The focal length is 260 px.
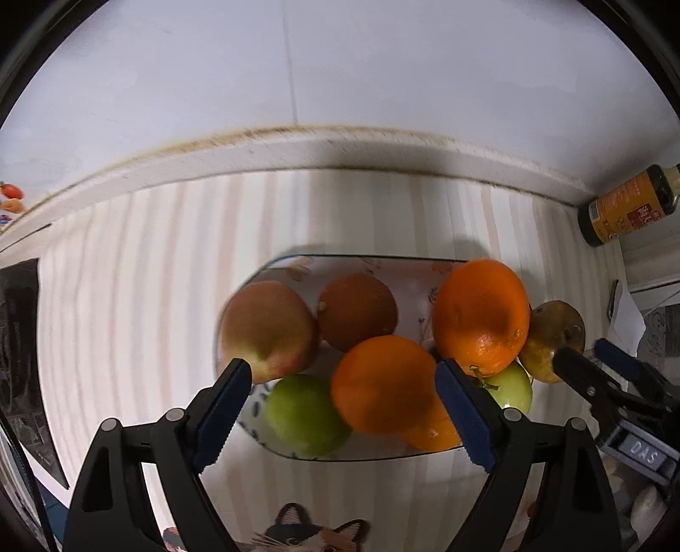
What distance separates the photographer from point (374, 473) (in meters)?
0.191

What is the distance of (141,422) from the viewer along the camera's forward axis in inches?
7.16

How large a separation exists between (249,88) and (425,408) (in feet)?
0.789

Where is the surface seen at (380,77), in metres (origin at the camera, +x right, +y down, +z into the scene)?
(0.027, -0.147, 0.136)

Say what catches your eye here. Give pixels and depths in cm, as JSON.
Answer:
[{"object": "green apple", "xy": [304, 414], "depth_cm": 14.4}, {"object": "larger orange", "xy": [480, 314], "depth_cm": 14.2}, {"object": "bright orange", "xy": [385, 384], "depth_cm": 12.2}, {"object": "dark orange", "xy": [357, 310], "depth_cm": 15.6}, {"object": "patterned plate", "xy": [374, 266], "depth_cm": 19.6}, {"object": "reddish apple", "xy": [268, 327], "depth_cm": 14.1}]

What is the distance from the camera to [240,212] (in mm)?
221

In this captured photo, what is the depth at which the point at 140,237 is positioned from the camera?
0.211 metres

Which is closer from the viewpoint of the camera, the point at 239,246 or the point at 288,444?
the point at 288,444

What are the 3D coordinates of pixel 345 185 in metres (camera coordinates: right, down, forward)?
(0.004, -0.097, 0.231)

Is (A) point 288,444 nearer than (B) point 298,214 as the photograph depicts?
Yes

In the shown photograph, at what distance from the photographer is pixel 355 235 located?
0.734 ft

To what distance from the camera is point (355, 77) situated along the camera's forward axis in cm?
13.8

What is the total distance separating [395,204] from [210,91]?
7.45 inches

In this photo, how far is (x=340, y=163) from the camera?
227mm

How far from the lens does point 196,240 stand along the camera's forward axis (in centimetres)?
21.5

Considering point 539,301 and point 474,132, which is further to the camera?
point 539,301

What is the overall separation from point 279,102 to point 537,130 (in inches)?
9.06
